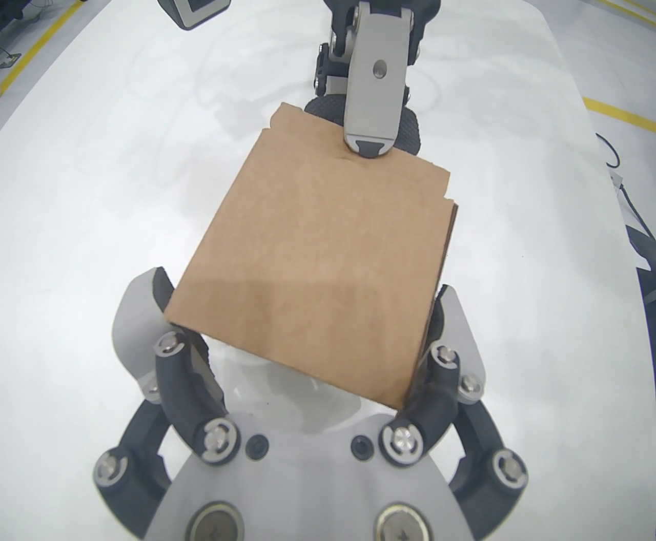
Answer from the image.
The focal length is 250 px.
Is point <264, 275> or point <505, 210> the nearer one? point <264, 275>
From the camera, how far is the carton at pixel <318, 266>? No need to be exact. 9 centimetres
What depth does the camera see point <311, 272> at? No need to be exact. 9 centimetres
